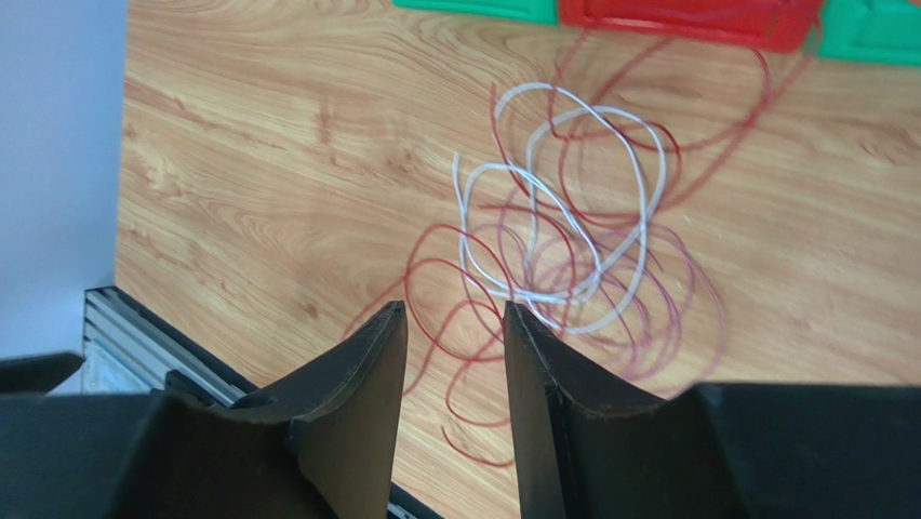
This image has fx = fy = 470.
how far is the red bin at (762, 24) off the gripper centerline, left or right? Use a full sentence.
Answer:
Taken left-right from the claw, the red bin at (762, 24) is located 14.3 centimeters to the right.
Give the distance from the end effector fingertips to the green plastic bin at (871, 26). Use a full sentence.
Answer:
The green plastic bin at (871, 26) is located 21.2 centimeters from the end effector's fingertips.
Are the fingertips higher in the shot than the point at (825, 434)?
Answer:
Yes.
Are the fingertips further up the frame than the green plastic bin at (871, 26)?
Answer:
No.
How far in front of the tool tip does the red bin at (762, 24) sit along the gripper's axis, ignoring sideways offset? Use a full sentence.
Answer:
Counting only the direction the gripper points, the red bin at (762, 24) is ahead of the jaw tips by 13.7 centimeters.
